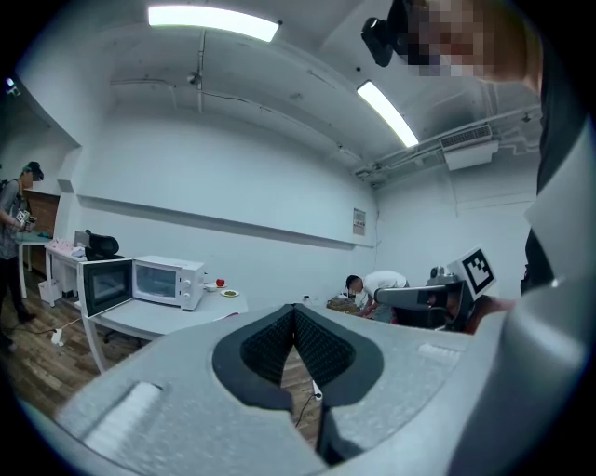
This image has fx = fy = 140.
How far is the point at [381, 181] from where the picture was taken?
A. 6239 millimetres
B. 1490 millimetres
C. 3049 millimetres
C. 3049 millimetres
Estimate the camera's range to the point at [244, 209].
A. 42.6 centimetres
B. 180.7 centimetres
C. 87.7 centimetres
B. 180.7 centimetres
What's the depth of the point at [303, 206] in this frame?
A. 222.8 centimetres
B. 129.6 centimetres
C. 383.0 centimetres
A. 222.8 centimetres
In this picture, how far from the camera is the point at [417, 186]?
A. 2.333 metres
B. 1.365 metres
A. 2.333 metres
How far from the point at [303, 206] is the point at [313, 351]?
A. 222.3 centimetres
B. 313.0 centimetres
A. 222.3 centimetres
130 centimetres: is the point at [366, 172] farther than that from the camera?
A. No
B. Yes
B. Yes
